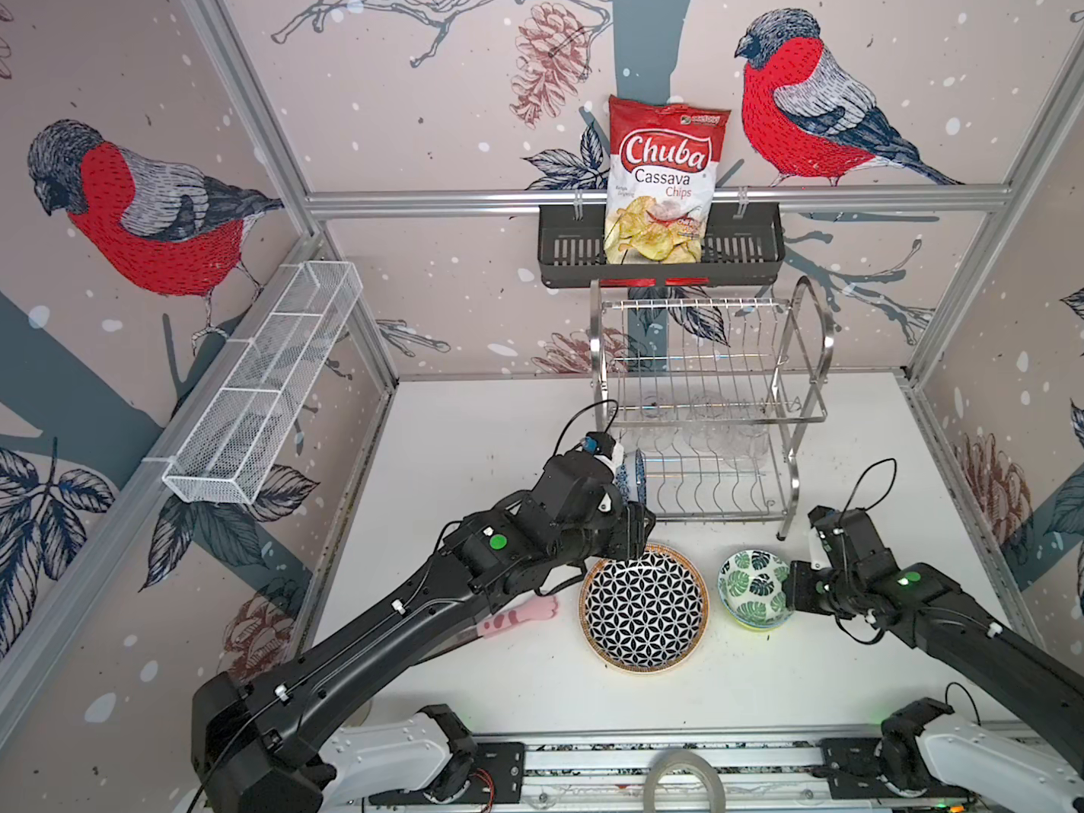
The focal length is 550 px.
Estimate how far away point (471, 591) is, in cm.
47.4
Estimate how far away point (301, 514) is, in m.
0.96
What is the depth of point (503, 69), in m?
0.82
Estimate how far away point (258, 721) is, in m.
0.40
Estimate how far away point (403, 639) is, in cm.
44.8
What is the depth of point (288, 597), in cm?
91.8
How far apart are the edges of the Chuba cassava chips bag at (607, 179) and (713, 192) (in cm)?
16.7
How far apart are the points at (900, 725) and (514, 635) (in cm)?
54.3
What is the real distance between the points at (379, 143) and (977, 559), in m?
1.22
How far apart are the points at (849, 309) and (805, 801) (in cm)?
88.1
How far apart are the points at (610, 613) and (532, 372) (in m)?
0.60
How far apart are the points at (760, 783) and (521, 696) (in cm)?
34.9
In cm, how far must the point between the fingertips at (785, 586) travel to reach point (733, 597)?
8.3
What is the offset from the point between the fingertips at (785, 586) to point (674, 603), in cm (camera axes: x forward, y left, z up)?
2.0, 17.0, -3.3
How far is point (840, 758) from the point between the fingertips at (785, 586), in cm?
23.2
